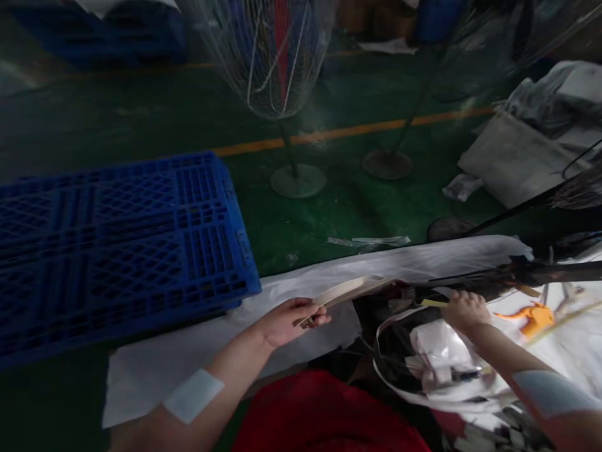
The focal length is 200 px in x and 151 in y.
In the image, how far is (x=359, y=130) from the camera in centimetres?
152.0

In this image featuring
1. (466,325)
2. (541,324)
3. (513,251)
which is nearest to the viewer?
(466,325)

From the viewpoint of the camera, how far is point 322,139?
163.2 cm

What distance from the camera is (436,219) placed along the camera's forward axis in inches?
48.12

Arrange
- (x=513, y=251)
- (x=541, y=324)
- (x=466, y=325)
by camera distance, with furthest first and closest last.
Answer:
(x=513, y=251), (x=541, y=324), (x=466, y=325)

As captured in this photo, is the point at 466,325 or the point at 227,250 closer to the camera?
the point at 466,325

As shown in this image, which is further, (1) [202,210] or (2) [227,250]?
(1) [202,210]

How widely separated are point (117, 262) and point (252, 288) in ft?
1.82

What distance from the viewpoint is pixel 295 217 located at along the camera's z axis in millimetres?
1416

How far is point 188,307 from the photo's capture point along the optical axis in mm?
870

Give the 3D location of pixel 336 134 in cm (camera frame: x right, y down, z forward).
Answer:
(29.3, -97.5, 160.8)

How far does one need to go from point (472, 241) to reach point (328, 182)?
1093mm

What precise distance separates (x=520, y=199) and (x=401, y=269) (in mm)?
1011

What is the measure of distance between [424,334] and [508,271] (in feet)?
1.06

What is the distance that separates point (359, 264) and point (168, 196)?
991mm

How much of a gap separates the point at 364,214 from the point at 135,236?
1151 mm

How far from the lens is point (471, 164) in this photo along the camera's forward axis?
1271mm

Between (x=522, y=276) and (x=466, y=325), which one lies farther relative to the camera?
(x=522, y=276)

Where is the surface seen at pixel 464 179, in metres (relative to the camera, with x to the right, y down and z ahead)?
(1.220, -0.467, 1.271)

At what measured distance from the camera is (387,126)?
4.733ft

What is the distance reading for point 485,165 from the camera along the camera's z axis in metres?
1.14

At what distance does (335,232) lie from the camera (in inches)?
51.92

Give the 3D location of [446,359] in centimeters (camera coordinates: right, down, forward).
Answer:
(31.8, 39.4, 37.7)
